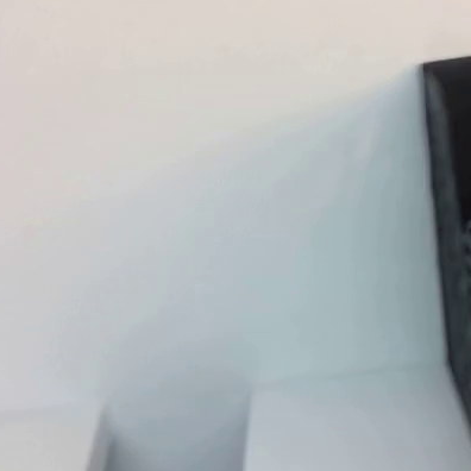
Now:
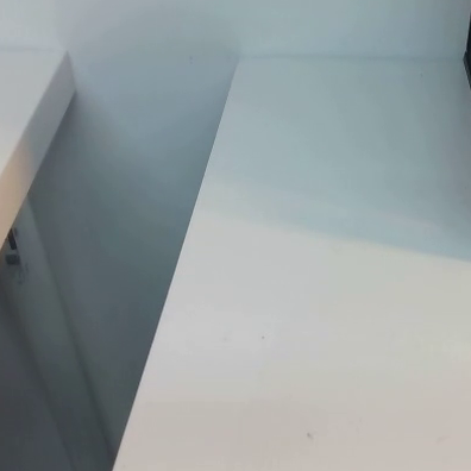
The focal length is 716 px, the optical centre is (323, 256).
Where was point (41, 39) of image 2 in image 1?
[80, 402]
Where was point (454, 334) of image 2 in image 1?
out of view
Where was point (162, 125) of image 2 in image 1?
[191, 450]
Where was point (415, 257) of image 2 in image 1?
out of view
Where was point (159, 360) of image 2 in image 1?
out of view
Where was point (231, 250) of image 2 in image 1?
out of view
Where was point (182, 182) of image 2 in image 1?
out of view
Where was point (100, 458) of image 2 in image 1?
out of view
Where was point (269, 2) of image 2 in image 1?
[272, 343]
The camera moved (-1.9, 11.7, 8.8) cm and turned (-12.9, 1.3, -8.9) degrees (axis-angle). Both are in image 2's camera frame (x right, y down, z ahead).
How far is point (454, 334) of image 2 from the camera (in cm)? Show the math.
Same point in image 1: out of view, so can't triangulate
Depth by eye: about 34.0 cm
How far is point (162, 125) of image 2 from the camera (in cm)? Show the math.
Same point in image 1: (191, 450)
Lens distortion: small
With the camera's turn undone = (191, 450) rotated by (12.9, -1.3, 8.9) degrees = (163, 262)
Parallax in y = 262 - 125 = 137 px
Pixels from centre = 262 - 256 = 6 px
Depth = (focal length * move down - pixels from centre * move ahead) / parallax = (716 * 11.7 - 6 * 8.8) / 137 = (8377.2 - 52.8) / 137 = 8324.4 / 137 = 60.8 cm
